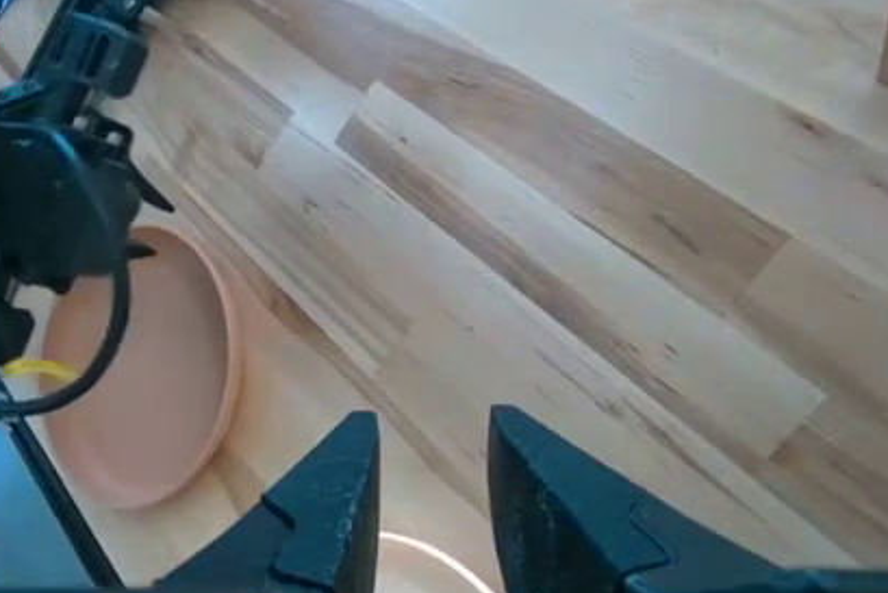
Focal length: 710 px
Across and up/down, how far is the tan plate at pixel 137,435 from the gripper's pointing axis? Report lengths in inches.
6.6in to the left, 7.4in down
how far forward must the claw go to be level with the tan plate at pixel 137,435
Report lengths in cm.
Roughly 32.7cm
